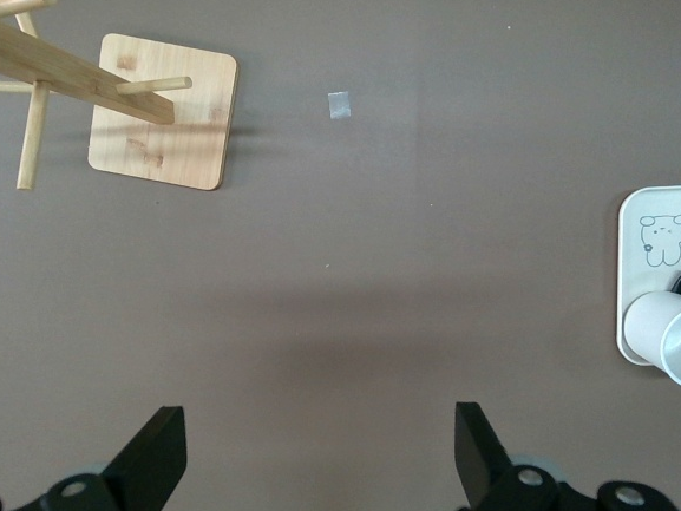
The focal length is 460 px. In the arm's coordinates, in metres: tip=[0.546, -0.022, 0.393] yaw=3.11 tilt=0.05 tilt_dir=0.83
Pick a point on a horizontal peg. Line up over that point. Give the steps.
Horizontal peg: pixel (129, 89)
Spot straight below the gripper: (354, 252)
Gap right in the image ≈ -0.194 m
Gap up in the image ≈ 0.170 m
Image right, in the arm's axes = (cos(yaw), sin(yaw)) = (cos(3.11), sin(3.11)) = (-1.000, 0.032)
Image up, in the arm's axes = (-sin(yaw), cos(yaw)) = (-0.032, -1.000)
Move = gap right × image right + gap up × image up = -0.194 × (-1.000, 0.032) + 0.170 × (-0.032, -1.000) = (0.189, -0.176) m
Target = tip + move = (0.546, -0.022) + (0.189, -0.176) = (0.735, -0.198) m
Length of the move = √(0.189² + (-0.176)²) = 0.258 m
Already lined up (within 0.02 m)? 0.258 ≥ 0.02, so no
